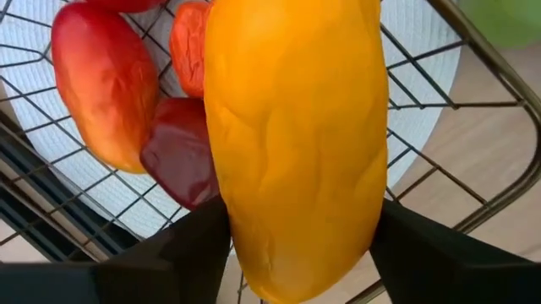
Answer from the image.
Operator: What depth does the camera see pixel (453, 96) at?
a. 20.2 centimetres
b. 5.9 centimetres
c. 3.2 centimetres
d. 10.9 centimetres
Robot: a
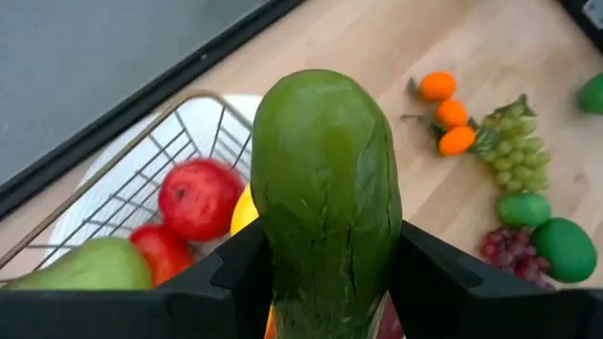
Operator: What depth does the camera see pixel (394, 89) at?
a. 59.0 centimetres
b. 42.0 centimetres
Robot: b
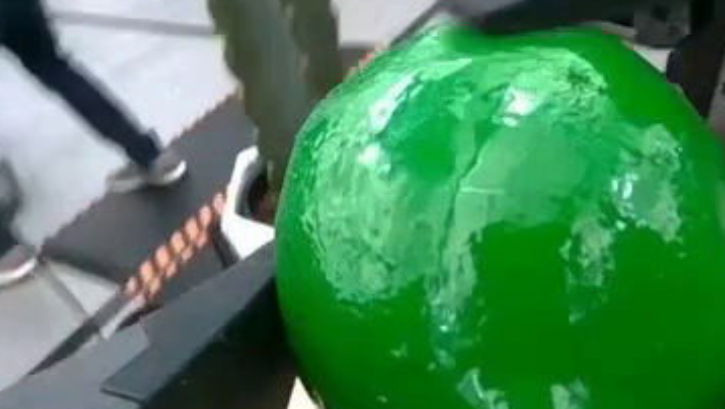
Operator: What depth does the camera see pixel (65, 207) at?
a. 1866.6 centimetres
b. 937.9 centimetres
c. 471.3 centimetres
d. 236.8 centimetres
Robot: d
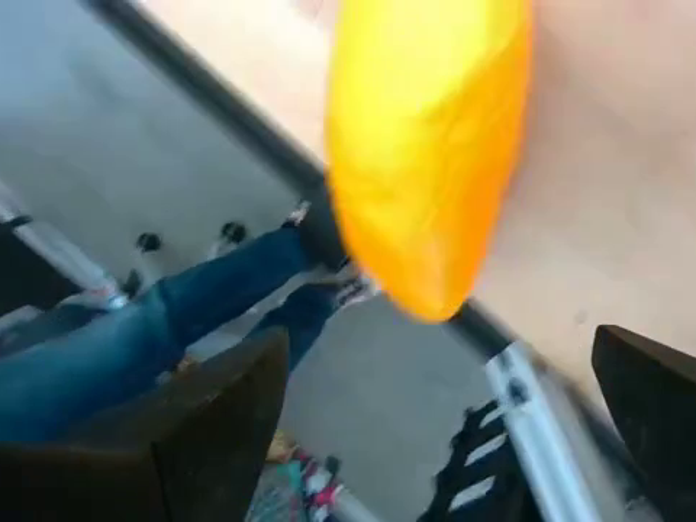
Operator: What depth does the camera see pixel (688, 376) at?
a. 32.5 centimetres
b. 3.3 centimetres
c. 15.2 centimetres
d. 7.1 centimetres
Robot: d
